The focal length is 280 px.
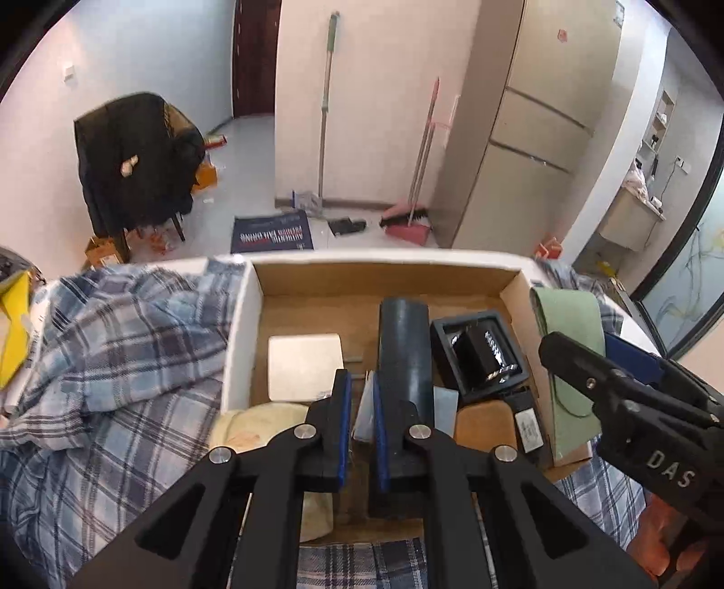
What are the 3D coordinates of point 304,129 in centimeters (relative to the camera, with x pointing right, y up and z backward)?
(-29.9, 92.2, -122.2)

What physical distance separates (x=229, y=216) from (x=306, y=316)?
5.253ft

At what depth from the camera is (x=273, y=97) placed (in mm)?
2907

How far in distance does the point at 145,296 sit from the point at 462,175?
1.33 meters

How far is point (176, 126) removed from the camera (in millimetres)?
804

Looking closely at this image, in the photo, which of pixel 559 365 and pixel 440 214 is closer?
pixel 559 365

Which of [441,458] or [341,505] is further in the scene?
[341,505]

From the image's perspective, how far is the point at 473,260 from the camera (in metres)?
0.31

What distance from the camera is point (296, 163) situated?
4.538 ft

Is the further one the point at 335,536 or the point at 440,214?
the point at 440,214

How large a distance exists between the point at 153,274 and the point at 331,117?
4.429 ft

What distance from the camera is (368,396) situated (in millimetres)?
167

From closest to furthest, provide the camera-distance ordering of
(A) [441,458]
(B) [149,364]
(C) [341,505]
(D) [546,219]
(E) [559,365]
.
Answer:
(A) [441,458] < (E) [559,365] < (C) [341,505] < (B) [149,364] < (D) [546,219]

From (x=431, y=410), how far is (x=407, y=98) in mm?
1476

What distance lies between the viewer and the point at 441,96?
3.583ft

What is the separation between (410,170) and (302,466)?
1.63m

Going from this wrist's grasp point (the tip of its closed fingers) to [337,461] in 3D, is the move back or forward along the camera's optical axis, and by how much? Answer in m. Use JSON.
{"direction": "back", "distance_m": 0.059}

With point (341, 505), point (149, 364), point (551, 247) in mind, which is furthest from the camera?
point (551, 247)

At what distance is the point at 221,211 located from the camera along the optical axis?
1.53 m

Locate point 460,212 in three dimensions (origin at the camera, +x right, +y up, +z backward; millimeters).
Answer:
(466, 441, -1203)

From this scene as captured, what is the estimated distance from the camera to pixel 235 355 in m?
0.15

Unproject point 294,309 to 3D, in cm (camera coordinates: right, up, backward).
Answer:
(-5.4, -0.3, -21.9)

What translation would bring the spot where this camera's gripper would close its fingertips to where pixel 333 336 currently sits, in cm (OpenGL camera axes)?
(-1.9, 1.4, -5.7)

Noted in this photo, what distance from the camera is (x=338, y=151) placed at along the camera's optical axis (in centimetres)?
134.2

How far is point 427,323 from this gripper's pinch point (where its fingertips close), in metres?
0.09

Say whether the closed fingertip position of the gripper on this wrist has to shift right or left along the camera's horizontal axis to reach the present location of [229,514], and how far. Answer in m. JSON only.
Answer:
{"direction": "left", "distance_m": 0.035}

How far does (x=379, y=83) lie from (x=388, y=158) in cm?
44.0
